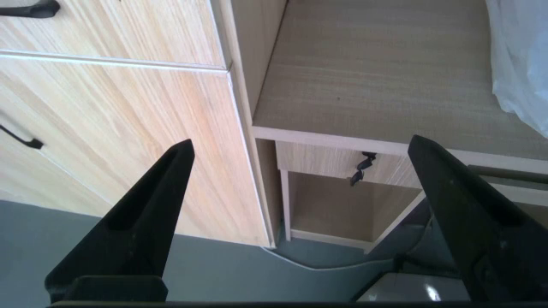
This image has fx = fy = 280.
<question>Say whether pixel 167,118 sits closer to the lens than pixel 401,248 does. Answer yes or no.</question>
<answer>Yes.</answer>
<question>Pixel 220,251 is how far from the camera in millimetres?</question>
<answer>1031</answer>
<question>Which is further off, pixel 160,88 or pixel 20,284?</question>
<answer>pixel 20,284</answer>
<question>camera to pixel 195,267 distance pls
In millimetres, please.</question>
<answer>1005</answer>
<question>Give an estimate of the distance between pixel 401,248 and pixel 160,88. In millimetres, please.</question>
<answer>971</answer>
<question>Check: pixel 371,231 nearer than 550 mm to camera? Answer yes or no.</question>
<answer>No.</answer>
